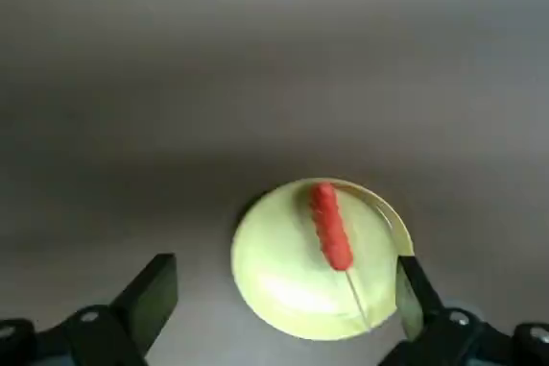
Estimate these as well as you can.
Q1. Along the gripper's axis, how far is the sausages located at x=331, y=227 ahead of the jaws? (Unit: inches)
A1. The sausages located at x=331, y=227: 7.8 inches.

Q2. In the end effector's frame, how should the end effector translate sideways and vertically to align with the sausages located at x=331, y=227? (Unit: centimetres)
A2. The gripper should go 2.7 centimetres to the right and 5.8 centimetres down.

